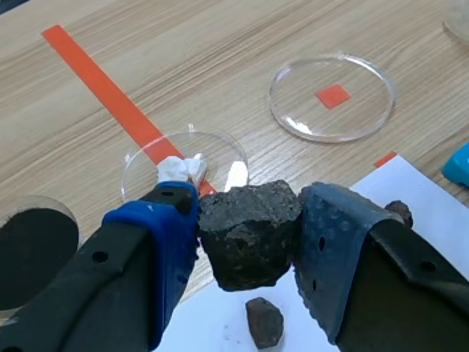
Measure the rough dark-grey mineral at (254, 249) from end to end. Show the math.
Physical span ≈ 2.7 cm
Endpoints: (244, 187), (260, 286)
Span in the image = √((260 - 244)² + (286 - 187)²) = 100 px
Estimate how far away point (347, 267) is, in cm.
11.4
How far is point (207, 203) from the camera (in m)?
0.136
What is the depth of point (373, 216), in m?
0.111
